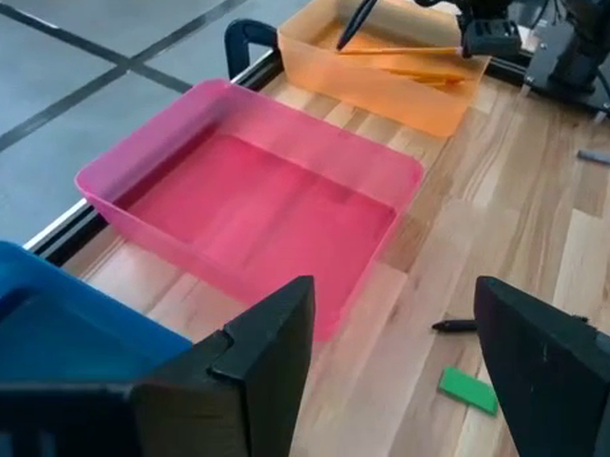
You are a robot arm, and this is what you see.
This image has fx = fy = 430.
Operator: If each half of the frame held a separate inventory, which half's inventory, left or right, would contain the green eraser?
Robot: right
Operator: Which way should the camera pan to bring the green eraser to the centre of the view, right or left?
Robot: right
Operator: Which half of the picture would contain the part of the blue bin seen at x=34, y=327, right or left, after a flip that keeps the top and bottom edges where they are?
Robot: right
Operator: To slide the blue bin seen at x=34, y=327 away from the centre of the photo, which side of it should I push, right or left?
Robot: right
